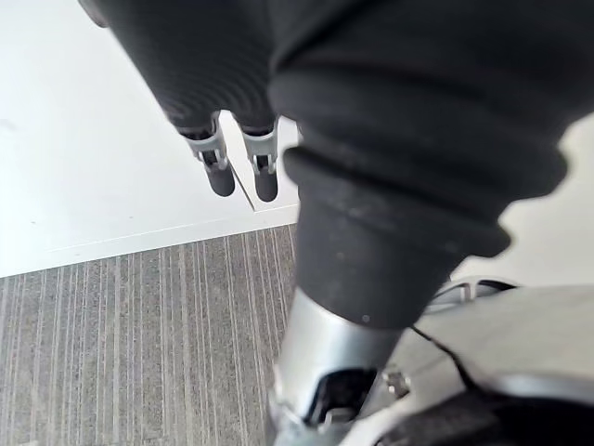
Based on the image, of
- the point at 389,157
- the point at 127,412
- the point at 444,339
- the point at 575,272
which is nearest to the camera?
the point at 389,157

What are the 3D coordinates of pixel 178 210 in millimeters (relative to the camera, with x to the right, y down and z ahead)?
(-239, -38, 530)

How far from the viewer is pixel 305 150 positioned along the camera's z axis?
0.063 meters

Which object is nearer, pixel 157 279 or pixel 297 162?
pixel 297 162

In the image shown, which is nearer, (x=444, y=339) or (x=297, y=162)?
(x=297, y=162)

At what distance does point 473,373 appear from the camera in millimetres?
94

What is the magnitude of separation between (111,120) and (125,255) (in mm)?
423

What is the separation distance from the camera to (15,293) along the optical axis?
62.8 centimetres

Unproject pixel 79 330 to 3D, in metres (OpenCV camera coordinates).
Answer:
(-0.486, 0.215, 0.600)

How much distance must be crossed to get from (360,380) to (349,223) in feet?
0.145

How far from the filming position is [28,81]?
258mm

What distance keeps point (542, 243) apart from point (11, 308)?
1004 mm

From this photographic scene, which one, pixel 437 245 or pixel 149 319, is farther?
pixel 149 319

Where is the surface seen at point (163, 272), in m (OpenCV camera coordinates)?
(-0.319, 0.095, 0.632)

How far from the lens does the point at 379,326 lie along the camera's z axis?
0.070 meters

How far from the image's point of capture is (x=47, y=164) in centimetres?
37.2

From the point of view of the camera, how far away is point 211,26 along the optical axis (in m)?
0.066

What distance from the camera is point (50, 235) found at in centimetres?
52.3

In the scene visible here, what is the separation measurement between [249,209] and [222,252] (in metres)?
0.134

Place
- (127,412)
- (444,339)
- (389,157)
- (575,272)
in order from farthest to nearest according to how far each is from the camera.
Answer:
(127,412)
(575,272)
(444,339)
(389,157)

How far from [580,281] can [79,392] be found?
84.8 centimetres

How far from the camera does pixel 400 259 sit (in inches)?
2.37

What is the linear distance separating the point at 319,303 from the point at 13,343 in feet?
2.803
